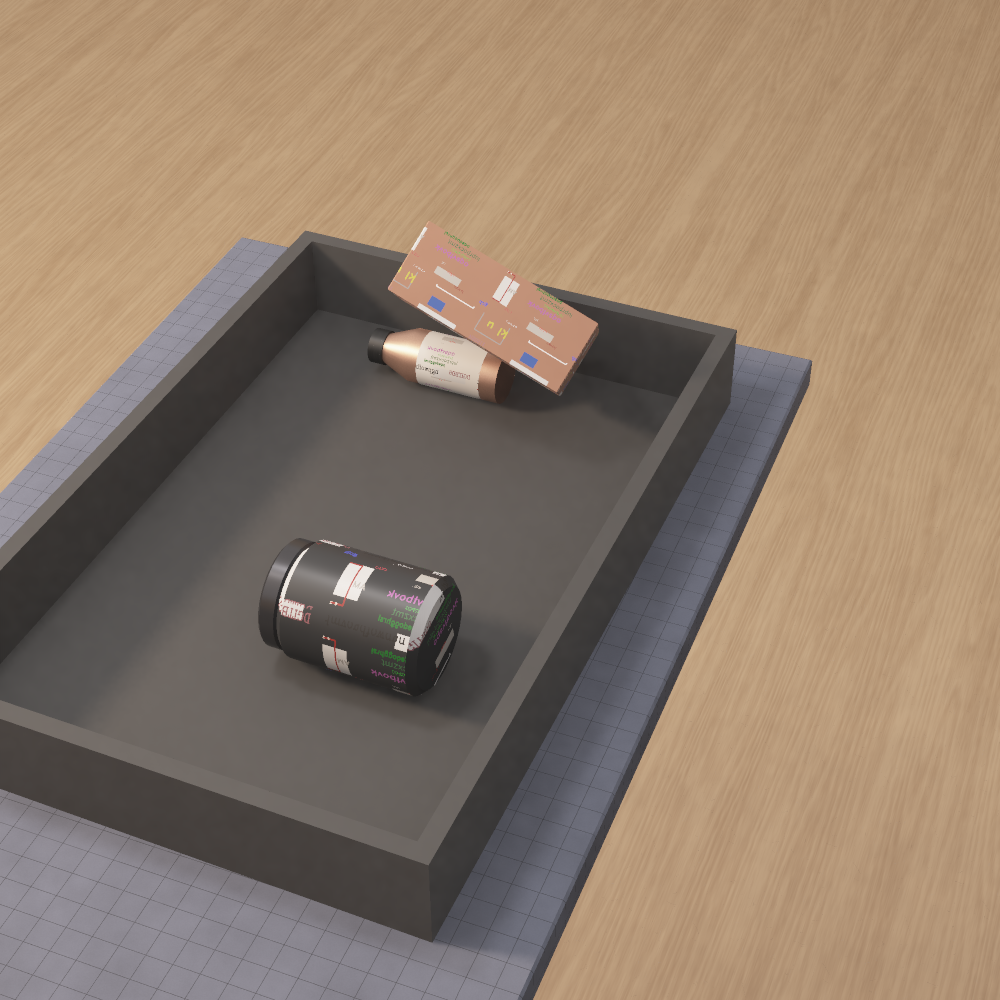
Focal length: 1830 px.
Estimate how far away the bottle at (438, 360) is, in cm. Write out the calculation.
Actual span ≈ 12.7 cm
Opposite edges: (369, 343), (513, 379)
Span in pixels = √((513 - 369)² + (379 - 343)²) = 148 px
Depth = focal length · actual span / span in pixels = 1830 · 12.7 / 148 = 157.0 cm
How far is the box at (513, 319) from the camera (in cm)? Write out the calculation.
Actual span ≈ 15.8 cm
Opposite edges: (408, 255), (581, 361)
Span in pixels = √((581 - 408)² + (361 - 255)²) = 203 px
Depth = focal length · actual span / span in pixels = 1830 · 15.8 / 203 = 142.4 cm
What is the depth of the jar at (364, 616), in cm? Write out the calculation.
Actual span ≈ 14.0 cm
Opposite edges: (263, 587), (455, 642)
Span in pixels = √((455 - 263)² + (642 - 587)²) = 200 px
Depth = focal length · actual span / span in pixels = 1830 · 14.0 / 200 = 128.1 cm
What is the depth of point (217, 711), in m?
1.276
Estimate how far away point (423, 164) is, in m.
3.674
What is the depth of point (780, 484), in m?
2.894
